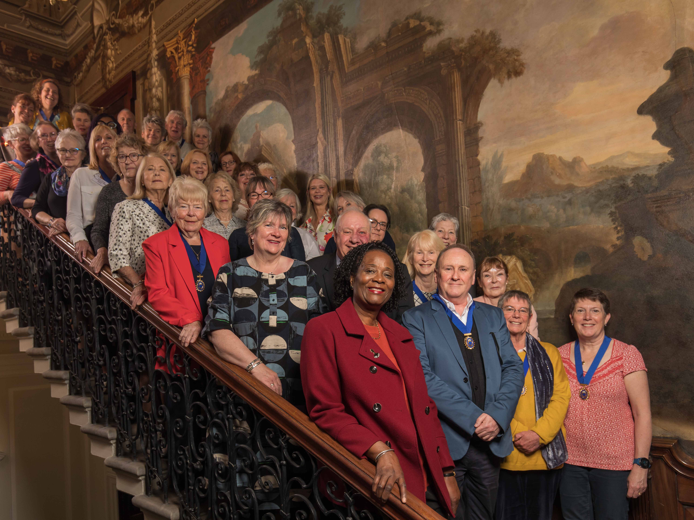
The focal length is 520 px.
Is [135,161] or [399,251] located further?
[399,251]

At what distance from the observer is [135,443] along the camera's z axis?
3144 mm

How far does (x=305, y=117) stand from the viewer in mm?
6189

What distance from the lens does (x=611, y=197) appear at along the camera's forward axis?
12.0 ft

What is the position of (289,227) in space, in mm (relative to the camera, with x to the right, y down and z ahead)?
(-297, -169, 2703)

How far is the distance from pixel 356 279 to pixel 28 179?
13.1ft

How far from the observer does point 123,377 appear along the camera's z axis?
10.4ft

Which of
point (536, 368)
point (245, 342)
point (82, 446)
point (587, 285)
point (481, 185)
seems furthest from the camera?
point (82, 446)

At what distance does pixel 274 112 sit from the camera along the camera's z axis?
6640 mm

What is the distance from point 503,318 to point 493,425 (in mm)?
576

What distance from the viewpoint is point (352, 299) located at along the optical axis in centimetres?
231

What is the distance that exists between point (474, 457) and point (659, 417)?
5.24ft

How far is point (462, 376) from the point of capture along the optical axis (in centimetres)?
260

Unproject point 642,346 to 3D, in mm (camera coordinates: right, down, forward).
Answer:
(1950, 570, 3481)

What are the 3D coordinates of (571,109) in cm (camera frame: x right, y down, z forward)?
(166, -112, 391)

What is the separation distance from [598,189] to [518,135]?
31.3 inches

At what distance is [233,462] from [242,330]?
0.62 meters

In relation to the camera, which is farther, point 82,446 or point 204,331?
point 82,446

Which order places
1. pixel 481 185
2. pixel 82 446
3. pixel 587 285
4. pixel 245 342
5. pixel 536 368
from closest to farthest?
1. pixel 245 342
2. pixel 536 368
3. pixel 587 285
4. pixel 481 185
5. pixel 82 446

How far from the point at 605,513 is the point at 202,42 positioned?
7482 millimetres

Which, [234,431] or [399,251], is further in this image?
[399,251]

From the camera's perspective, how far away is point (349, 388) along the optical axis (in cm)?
200

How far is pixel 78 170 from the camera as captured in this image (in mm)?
4142
